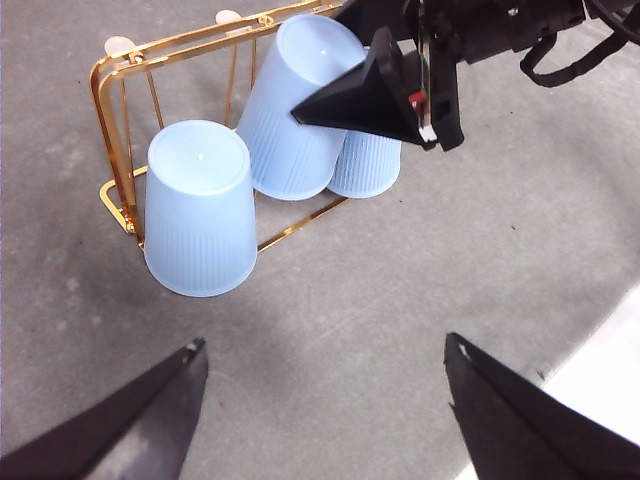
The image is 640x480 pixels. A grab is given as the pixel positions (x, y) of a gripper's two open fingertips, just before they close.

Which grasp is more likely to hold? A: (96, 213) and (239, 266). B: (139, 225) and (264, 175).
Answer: B

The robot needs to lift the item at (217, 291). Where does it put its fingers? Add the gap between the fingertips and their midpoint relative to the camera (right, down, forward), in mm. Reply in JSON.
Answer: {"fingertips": [[129, 194], [268, 200]], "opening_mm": 84, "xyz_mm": [-79, -27, 286]}

